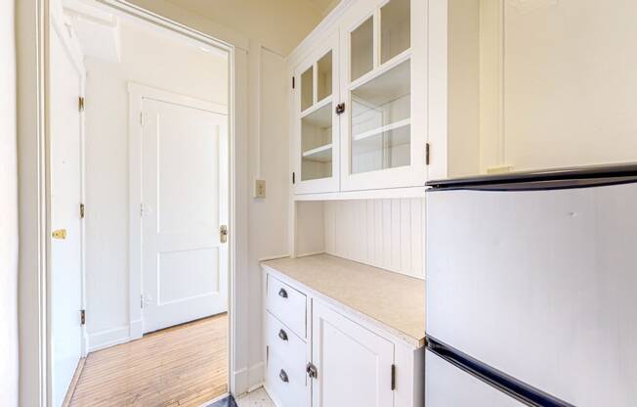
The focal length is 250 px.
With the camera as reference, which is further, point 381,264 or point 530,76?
point 381,264

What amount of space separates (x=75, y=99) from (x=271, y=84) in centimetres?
131

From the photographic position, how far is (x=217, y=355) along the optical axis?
1.90m

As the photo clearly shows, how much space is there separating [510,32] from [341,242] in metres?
1.34

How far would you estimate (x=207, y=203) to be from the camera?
2.47m

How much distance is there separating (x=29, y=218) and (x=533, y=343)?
1581 millimetres

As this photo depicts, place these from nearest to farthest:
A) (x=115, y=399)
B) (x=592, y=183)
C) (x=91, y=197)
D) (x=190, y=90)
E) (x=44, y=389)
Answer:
(x=592, y=183) < (x=44, y=389) < (x=115, y=399) < (x=91, y=197) < (x=190, y=90)

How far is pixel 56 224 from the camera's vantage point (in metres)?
1.26

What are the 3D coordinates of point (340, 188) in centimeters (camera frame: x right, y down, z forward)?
(12, -8, 131)

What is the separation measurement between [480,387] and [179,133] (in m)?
2.64

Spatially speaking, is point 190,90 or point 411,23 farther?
point 190,90

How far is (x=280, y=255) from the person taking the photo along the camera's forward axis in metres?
1.67

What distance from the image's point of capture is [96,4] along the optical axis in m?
1.12

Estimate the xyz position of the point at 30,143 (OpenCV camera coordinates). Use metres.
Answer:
(-1.08, -0.23, 0.92)

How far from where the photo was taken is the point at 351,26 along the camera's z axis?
3.97 ft

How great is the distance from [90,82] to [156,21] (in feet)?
3.75

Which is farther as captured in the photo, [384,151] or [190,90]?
[190,90]

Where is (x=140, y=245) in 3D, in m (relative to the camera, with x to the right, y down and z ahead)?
(-1.54, 0.36, 2.12)

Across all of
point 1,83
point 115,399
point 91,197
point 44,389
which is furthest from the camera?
point 91,197

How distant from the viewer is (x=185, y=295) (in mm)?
2355

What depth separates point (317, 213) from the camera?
1812 millimetres

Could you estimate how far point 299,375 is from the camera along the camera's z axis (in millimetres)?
1198

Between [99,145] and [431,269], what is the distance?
249cm
